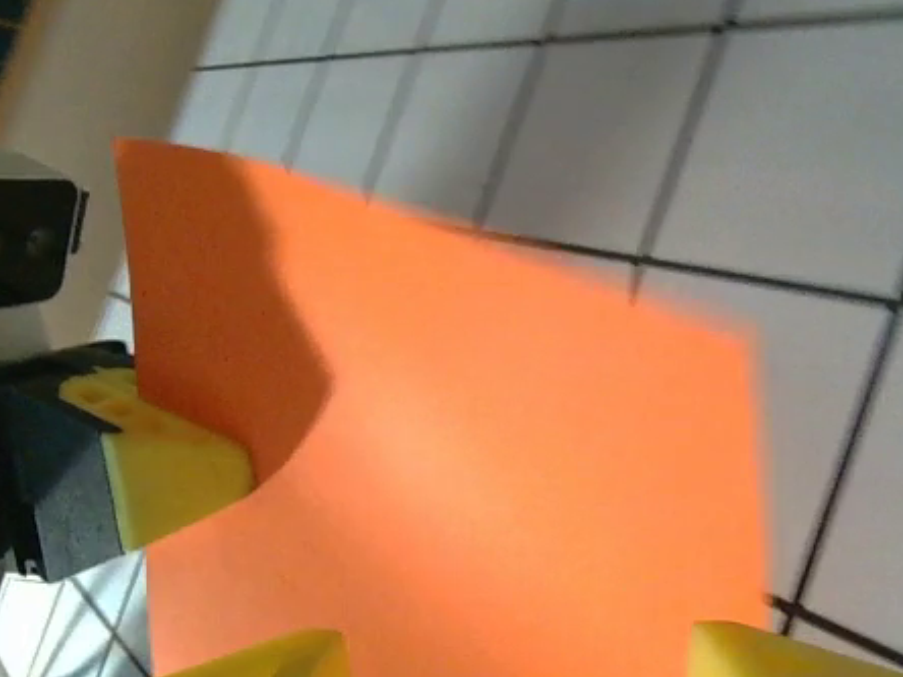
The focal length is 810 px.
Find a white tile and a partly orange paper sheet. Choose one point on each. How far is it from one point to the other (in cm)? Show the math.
White tile: pixel (824, 129), depth ≈ 28.0 cm
Partly orange paper sheet: pixel (507, 495), depth ≈ 19.9 cm
Offset across the image ≈ 16.1 cm
Depth offset = 28.0 - 19.9 = 8.1 cm
Total distance = √(offset across the image² + depth offset²) = √(16.1² + 8.1²) = 18.0 cm
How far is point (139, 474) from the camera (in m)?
0.218
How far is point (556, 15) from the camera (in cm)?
38.8
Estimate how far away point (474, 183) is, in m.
0.395
